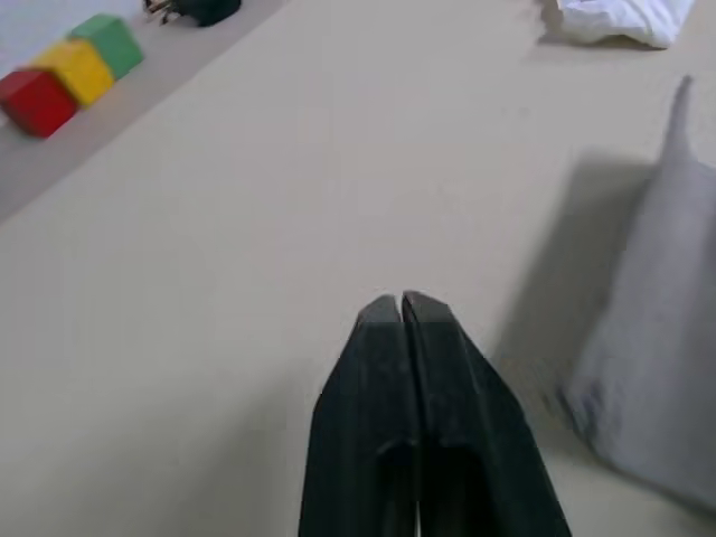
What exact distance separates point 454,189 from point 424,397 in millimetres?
176

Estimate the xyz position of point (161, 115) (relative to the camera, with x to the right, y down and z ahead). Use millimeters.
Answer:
(-160, -125, 354)

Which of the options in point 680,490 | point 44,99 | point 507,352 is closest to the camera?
point 680,490

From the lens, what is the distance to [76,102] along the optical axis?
40.0 cm

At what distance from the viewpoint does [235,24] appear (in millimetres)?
428

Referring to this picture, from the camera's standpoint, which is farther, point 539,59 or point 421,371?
point 539,59

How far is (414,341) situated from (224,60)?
388 mm

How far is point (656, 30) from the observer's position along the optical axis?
0.25m

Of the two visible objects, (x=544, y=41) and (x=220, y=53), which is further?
(x=220, y=53)

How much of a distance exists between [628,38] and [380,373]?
0.982 ft

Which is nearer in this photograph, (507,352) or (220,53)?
(507,352)

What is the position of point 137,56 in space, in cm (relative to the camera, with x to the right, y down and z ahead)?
(-21.8, -21.0, 42.9)

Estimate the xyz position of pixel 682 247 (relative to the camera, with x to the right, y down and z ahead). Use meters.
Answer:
(0.130, -0.009, 0.176)

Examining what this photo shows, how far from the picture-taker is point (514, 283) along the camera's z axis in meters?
0.18

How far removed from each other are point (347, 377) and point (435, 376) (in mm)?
13

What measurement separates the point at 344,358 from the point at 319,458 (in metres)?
0.02

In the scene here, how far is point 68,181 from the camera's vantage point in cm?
33.1

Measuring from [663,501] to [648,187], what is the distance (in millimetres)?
132

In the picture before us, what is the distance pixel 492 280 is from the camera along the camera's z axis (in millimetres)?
188

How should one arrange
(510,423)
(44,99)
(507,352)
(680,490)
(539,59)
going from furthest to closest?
(44,99) > (539,59) > (507,352) > (680,490) > (510,423)

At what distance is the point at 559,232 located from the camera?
0.640ft

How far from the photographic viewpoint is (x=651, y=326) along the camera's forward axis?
0.16 metres

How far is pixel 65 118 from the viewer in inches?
15.61
